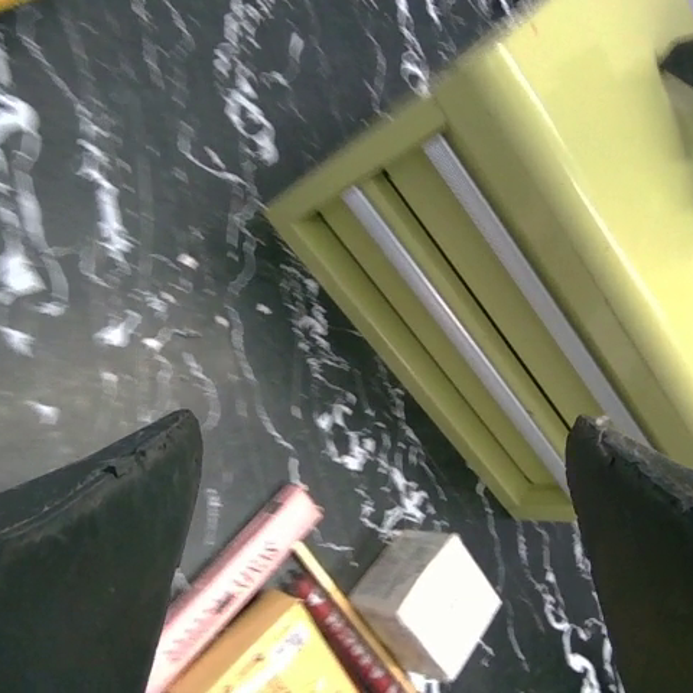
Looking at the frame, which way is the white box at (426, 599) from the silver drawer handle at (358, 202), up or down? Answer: down
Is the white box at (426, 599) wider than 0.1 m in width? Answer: no
